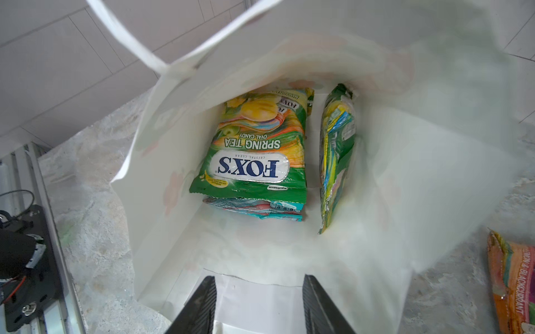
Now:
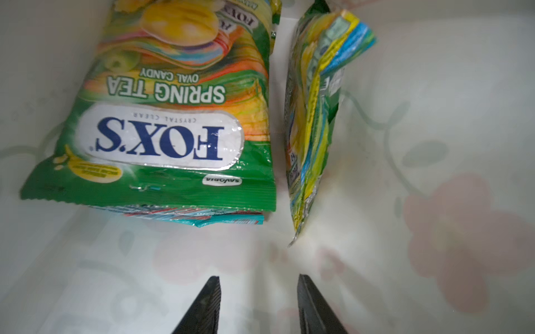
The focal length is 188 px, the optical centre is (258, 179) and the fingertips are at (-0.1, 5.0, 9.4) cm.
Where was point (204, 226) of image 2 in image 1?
[264, 218]
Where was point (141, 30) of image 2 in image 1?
[240, 116]
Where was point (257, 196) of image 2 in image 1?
[294, 196]
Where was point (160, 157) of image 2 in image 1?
[246, 176]
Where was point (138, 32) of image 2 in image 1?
[239, 117]
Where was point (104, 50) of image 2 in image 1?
[223, 126]
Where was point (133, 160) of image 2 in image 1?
[233, 177]
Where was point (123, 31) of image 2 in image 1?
[232, 117]
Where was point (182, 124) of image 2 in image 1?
[258, 159]
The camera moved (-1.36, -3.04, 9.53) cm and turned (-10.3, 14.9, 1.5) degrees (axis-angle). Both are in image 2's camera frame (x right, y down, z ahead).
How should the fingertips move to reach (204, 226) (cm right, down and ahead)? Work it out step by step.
Same point in image 1: (264, 218)
Lens distortion: small
Corrected for the turn = (264, 218) rotated by (10.3, -14.9, -1.5) degrees = (215, 184)
Shift in y = 184 - 226 = -42 px
Pixels from centre = 184 - 179 = 5 px
Depth = (focal length * move down - pixels from centre * move ahead) / shift = (188 * (-3.04) - 5 * 9.53) / (-42) = (-571.52 - 47.65) / (-42) = -619.17 / (-42) = 14.7 cm
Right of the camera ≈ -4.2 cm
Down from the camera ≈ 3.4 cm
Offset = (right, down, depth) - fingertips = (-4.2, 3.4, 14.7) - (-0.1, 5.0, 9.4) = (-4.1, -1.6, 5.3) cm
Between the fingers? no
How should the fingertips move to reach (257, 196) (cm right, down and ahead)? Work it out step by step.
Same point in image 1: (294, 196)
Lens distortion: small
Corrected for the turn = (294, 196) rotated by (10.3, -14.9, -1.5) degrees = (245, 162)
Shift in y = 162 - 196 = -34 px
Pixels from centre = 162 - 179 = -17 px
Depth = (focal length * move down - pixels from centre * move ahead) / shift = (188 * (-3.04) - (-17) * 9.53) / (-34) = (-571.52 - (-162.01)) / (-34) = -409.51 / (-34) = 12.0 cm
Right of the camera = (x - centre x) * depth / focal length = (257 - 258) * 12.0 / 188 = -0.1 cm
Down from the camera = (y - centre y) * depth / focal length = (196 - 179) * 12.0 / 188 = 1.1 cm
Offset = (right, down, depth) - fingertips = (-0.1, 1.1, 12.0) - (-0.1, 5.0, 9.4) = (0.0, -3.9, 2.6) cm
Between the fingers? no
